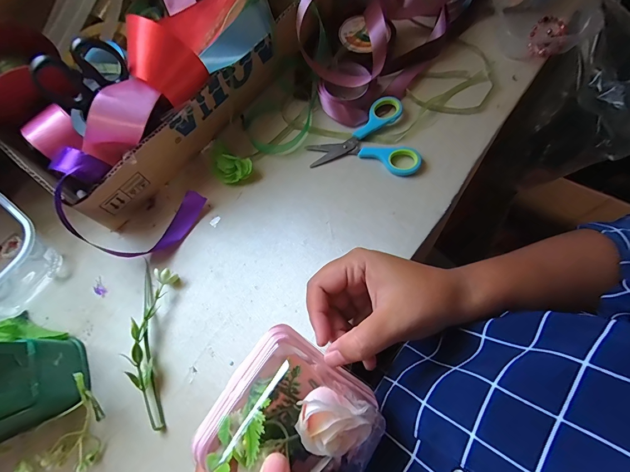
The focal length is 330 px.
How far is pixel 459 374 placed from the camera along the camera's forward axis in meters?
0.21

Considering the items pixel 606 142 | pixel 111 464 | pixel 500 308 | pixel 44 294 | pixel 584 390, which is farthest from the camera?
pixel 606 142

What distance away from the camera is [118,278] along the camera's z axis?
12.64 inches

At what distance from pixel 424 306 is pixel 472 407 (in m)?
0.06

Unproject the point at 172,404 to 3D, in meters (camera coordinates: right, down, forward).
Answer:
(-0.122, 0.144, 0.282)

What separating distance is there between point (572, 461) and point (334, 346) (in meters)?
0.13

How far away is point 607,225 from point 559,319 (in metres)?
0.15

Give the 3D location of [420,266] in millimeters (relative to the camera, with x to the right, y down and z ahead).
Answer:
(79, 23, 248)

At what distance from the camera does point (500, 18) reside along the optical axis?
1.247 ft

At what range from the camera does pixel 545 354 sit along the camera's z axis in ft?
0.61

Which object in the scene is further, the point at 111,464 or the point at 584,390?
the point at 111,464

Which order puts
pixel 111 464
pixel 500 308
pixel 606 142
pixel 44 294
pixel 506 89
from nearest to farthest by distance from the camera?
pixel 500 308, pixel 111 464, pixel 44 294, pixel 506 89, pixel 606 142

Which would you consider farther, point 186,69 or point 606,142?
point 606,142

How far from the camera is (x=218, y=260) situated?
0.32 metres

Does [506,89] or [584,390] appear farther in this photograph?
[506,89]

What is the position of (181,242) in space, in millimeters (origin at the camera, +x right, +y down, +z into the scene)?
(-134, 7, 330)

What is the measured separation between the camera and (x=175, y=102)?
0.29 meters

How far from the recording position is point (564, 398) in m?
0.17

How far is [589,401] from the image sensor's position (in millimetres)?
166

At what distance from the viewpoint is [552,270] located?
262mm

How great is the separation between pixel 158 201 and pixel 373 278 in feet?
0.80

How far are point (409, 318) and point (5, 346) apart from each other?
0.29m

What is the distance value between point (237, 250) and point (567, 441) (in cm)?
27.2
